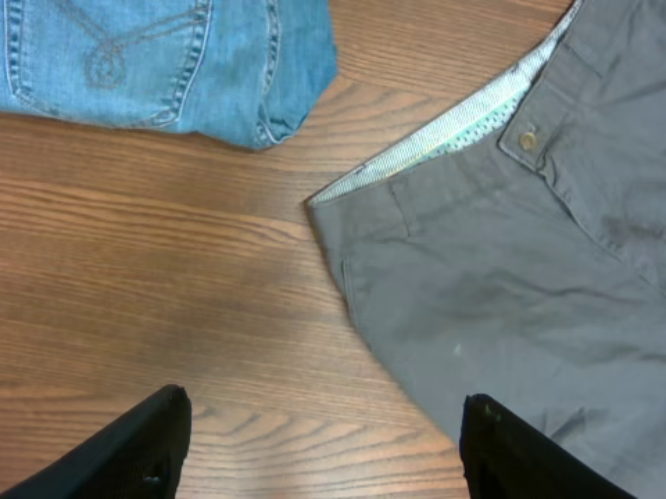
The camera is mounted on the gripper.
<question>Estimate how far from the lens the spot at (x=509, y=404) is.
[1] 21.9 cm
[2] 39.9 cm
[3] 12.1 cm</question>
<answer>[2] 39.9 cm</answer>
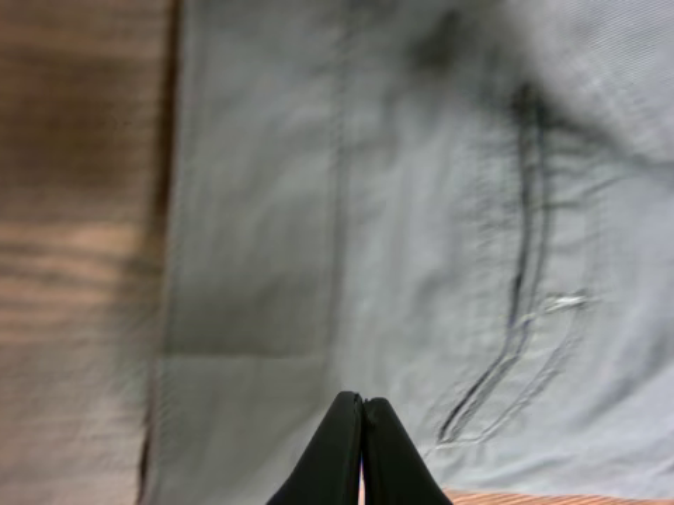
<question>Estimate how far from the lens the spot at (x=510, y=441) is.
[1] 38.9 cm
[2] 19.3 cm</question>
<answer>[2] 19.3 cm</answer>
